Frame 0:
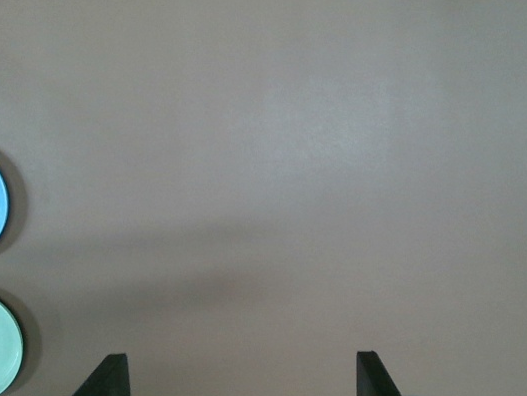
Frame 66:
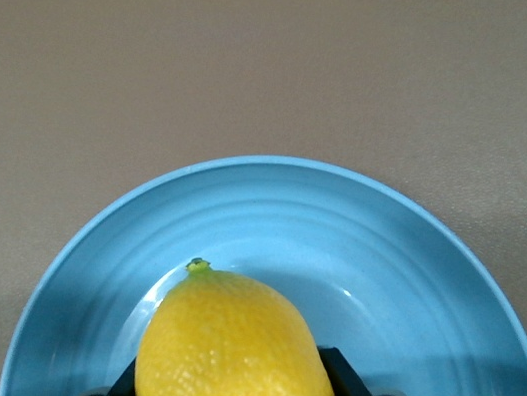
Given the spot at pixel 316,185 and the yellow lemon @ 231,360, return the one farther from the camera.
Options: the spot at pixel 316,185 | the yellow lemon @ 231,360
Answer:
the spot at pixel 316,185
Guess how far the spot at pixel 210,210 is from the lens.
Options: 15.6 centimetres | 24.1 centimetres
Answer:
15.6 centimetres
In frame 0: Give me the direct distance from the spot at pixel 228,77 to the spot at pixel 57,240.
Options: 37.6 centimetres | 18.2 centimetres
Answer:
37.6 centimetres
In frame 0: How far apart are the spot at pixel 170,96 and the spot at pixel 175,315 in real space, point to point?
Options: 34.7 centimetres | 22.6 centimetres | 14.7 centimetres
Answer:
34.7 centimetres
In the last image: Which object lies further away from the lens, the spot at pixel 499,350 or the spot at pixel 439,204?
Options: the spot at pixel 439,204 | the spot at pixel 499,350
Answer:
the spot at pixel 439,204
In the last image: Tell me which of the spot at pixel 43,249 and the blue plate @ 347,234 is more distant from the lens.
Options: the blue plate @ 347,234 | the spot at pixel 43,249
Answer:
the spot at pixel 43,249
